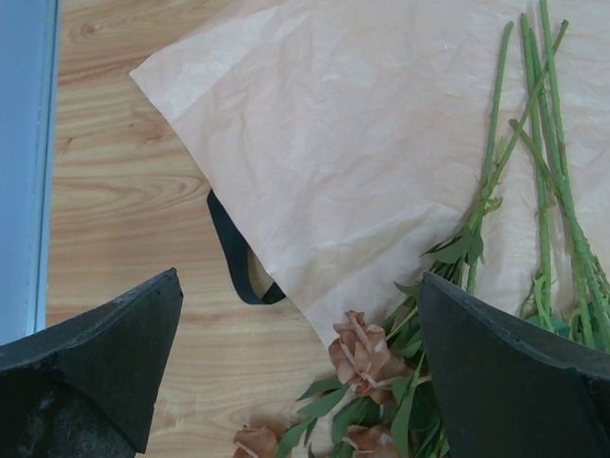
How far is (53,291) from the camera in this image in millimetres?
384

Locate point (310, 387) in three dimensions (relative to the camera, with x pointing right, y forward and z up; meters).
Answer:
(0.004, 0.328, -0.127)

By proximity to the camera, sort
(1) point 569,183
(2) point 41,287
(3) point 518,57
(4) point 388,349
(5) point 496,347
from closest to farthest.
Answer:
(5) point 496,347 → (4) point 388,349 → (1) point 569,183 → (3) point 518,57 → (2) point 41,287

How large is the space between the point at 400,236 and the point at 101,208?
0.915 feet

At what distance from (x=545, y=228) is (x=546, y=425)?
0.289 meters

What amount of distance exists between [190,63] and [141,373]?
35.5 cm

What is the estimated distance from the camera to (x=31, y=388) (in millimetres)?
66

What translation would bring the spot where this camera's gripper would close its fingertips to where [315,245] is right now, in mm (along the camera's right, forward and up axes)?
(10, 177, 6)

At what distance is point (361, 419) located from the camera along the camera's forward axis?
310mm

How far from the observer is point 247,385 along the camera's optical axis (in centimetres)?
34.1

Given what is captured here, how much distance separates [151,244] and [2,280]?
0.166 meters

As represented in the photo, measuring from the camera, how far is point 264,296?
13.67 inches

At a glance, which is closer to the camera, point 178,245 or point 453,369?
point 453,369

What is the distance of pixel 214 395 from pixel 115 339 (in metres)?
0.275

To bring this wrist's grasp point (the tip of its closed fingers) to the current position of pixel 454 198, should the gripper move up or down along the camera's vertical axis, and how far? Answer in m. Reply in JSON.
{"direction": "up", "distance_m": 0.043}

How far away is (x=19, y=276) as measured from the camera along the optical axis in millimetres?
422

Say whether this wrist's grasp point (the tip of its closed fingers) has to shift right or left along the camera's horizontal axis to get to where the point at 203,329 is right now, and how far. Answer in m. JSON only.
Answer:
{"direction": "left", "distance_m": 0.086}

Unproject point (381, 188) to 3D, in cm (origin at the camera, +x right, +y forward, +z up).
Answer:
(6.3, 33.8, 3.3)

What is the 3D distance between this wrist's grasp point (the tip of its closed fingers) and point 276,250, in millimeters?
179

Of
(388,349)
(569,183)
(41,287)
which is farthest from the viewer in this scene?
(41,287)

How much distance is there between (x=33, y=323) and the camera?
0.416 metres

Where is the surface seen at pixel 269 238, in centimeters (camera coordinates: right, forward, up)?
(-2.9, 33.1, -0.7)

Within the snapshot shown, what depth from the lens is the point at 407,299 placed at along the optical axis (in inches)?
12.27

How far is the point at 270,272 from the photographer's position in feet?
1.064

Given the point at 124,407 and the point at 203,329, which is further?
the point at 203,329

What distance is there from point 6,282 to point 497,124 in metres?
0.487

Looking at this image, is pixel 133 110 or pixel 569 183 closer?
pixel 569 183
